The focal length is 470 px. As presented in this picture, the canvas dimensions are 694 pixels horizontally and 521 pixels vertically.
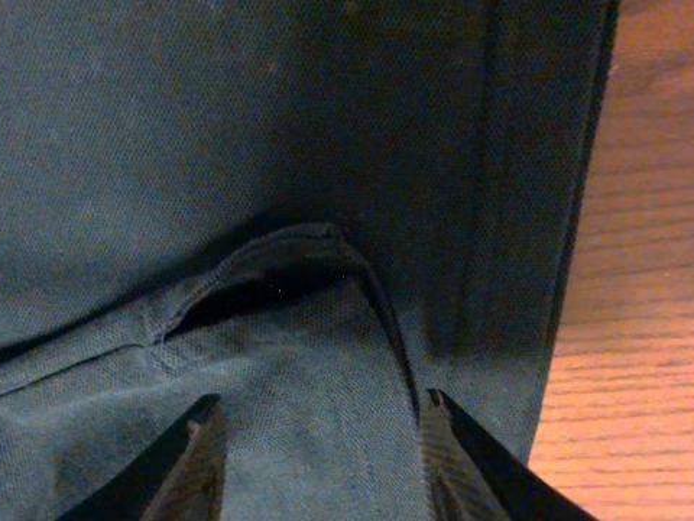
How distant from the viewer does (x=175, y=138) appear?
0.102 meters

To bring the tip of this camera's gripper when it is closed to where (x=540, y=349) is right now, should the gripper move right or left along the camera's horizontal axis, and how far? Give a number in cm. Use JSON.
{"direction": "right", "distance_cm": 5.1}

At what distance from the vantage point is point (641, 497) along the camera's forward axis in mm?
125

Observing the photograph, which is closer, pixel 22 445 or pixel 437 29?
pixel 437 29

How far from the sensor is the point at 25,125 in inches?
3.98

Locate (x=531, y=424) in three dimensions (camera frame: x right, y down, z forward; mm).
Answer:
(46, 41, 120)

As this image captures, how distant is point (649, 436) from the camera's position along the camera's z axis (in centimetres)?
11.9

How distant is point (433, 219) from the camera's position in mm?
106

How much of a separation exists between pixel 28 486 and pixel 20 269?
0.066 m

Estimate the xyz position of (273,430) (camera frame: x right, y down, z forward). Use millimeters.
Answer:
(-19, 44, 121)

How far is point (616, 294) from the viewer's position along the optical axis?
0.109m

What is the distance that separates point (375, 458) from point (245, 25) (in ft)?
0.350

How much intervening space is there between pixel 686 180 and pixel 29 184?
0.145m

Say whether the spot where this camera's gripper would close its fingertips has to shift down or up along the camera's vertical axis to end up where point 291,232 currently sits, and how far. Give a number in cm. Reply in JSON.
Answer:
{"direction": "up", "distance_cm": 4.1}

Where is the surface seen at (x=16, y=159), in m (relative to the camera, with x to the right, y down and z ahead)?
(-0.077, -0.023, 0.104)

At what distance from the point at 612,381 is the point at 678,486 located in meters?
0.037

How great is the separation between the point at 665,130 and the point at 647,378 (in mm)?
57

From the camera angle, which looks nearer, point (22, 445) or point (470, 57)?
point (470, 57)

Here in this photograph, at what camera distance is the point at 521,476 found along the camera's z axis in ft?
0.215

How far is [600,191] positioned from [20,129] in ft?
0.422

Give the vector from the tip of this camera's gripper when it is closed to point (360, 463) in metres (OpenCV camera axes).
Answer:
(0.009, 0.019, 0.028)

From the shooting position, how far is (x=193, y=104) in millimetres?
99

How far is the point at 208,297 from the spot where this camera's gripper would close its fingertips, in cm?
4.1

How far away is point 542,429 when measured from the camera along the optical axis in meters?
0.120
